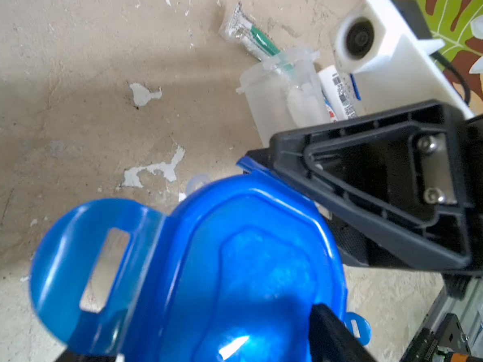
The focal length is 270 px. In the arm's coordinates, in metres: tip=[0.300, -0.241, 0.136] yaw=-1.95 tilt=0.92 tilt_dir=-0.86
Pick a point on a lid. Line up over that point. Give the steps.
Lid: at (234, 283)
Where the gripper would land: (217, 320)
Error right in the image ≈ -0.003 m
Error up in the image ≈ 0.012 m
Image right, in the arm's axes = (cos(yaw), sin(yaw)) = (cos(-1.95), sin(-1.95)) = (-0.370, -0.929)
Image up, in the arm's axes = (-sin(yaw), cos(yaw)) = (0.929, -0.370)
Move = error right × image right + error up × image up = -0.003 × (-0.370, -0.929) + 0.012 × (0.929, -0.370) = (0.012, -0.002) m
Target = tip + move = (0.300, -0.241) + (0.012, -0.002) = (0.312, -0.243) m
Distance to move = √(0.012² + (-0.002)²) = 0.012 m
Already lined up (within 0.02 m)? 0.012 < 0.02, so yes
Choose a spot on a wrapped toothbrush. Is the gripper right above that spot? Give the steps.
Wrapped toothbrush: at (250, 34)
Where the gripper would land: (217, 320)
Error right in the image ≈ 0.110 m
Error up in the image ≈ 0.248 m
Image right, in the arm's axes = (cos(yaw), sin(yaw)) = (cos(-1.95), sin(-1.95)) = (-0.370, -0.929)
Image up, in the arm's axes = (-sin(yaw), cos(yaw)) = (0.929, -0.370)
Move = error right × image right + error up × image up = 0.110 × (-0.370, -0.929) + 0.248 × (0.929, -0.370) = (0.190, -0.194) m
Target = tip + move = (0.300, -0.241) + (0.190, -0.194) = (0.490, -0.435) m
Distance to move = √(0.190² + (-0.194)²) = 0.272 m
Lined up (within 0.02 m)? 0.272 ≥ 0.02, so no
